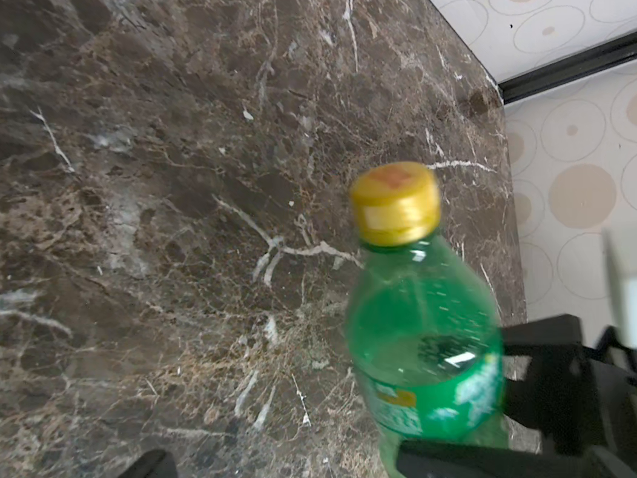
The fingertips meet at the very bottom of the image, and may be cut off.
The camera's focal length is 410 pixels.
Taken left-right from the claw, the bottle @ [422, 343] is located 0.020 meters right.
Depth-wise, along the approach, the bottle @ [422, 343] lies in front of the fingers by 0.057 meters.
